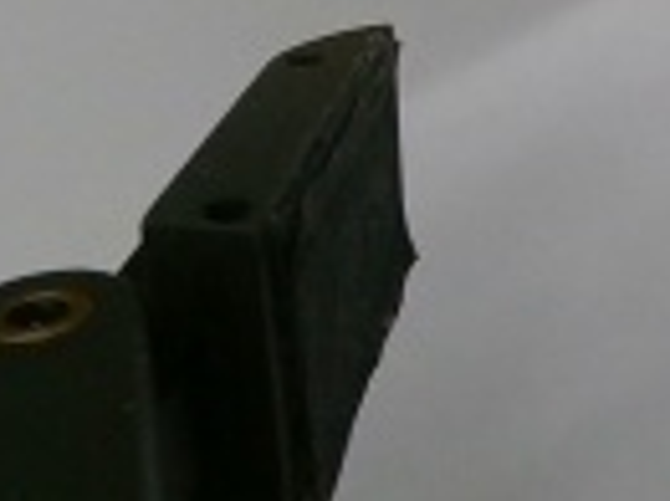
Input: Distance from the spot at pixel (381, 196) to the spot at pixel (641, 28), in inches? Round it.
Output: 5
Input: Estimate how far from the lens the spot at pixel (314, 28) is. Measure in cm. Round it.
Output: 22
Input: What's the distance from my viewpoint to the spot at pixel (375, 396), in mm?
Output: 185
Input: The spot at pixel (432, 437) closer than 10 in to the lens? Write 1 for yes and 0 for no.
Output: 1
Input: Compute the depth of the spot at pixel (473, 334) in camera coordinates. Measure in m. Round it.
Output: 0.19
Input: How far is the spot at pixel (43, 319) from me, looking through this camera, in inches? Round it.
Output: 3
